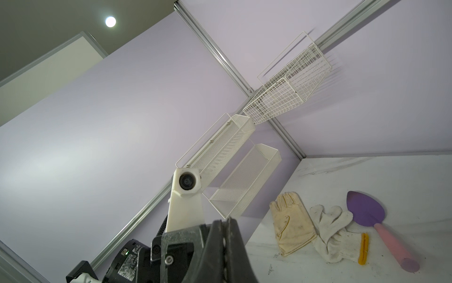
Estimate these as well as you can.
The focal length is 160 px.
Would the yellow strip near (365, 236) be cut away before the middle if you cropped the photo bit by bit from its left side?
No.

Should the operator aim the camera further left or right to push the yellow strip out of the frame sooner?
Left.

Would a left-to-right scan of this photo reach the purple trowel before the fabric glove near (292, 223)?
No.

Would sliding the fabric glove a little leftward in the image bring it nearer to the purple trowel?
No.

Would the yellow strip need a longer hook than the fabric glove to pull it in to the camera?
No.

